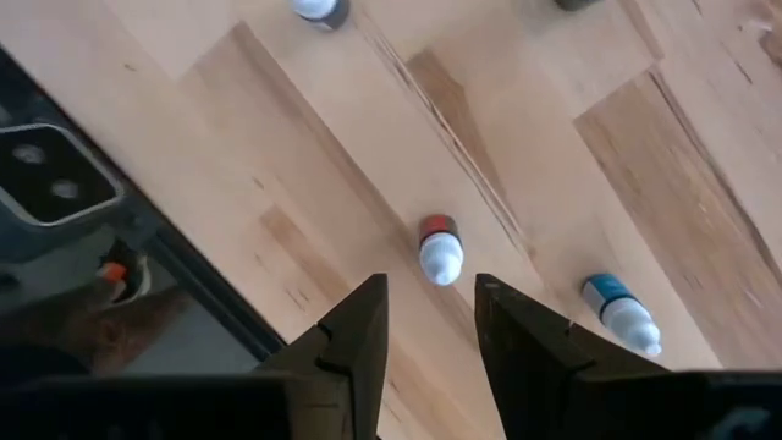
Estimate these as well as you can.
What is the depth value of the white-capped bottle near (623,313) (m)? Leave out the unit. 0.169
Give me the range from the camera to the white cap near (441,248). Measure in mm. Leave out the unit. 157
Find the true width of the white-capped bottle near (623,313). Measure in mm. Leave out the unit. 17
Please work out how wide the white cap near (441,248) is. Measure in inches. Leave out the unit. 0.6
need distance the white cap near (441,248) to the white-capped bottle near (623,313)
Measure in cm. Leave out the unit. 8.5
